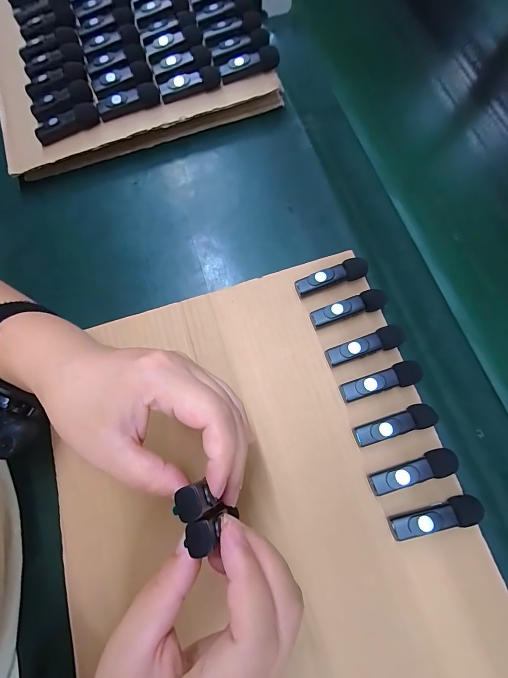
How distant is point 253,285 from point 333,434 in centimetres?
14.9

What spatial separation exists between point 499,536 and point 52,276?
0.43 m

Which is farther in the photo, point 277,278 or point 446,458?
point 277,278

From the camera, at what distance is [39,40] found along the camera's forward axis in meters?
0.37

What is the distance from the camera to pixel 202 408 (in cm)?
16.3

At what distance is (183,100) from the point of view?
1.135 ft

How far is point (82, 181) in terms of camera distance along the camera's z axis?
36.5 centimetres

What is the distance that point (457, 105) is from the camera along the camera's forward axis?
62.6cm

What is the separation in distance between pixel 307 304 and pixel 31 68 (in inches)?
15.56

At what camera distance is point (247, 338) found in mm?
294

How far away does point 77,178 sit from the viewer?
0.37m

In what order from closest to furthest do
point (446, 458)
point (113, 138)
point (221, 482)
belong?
point (221, 482)
point (446, 458)
point (113, 138)

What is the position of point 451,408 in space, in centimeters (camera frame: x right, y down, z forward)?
(16.1, 5.7, 27.0)

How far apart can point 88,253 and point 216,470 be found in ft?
0.86

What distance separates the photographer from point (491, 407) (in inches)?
10.78

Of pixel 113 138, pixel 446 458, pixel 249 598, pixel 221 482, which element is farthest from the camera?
pixel 113 138

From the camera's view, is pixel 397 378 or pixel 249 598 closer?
pixel 249 598

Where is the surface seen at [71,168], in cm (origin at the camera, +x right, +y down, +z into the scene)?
(-19.5, -18.3, 35.5)

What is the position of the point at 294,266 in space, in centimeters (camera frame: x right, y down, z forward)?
(3.8, -6.8, 31.1)

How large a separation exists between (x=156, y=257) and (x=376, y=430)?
25.1 centimetres

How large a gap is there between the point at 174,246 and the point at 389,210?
21.7 cm

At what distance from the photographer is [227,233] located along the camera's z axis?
12.95 inches
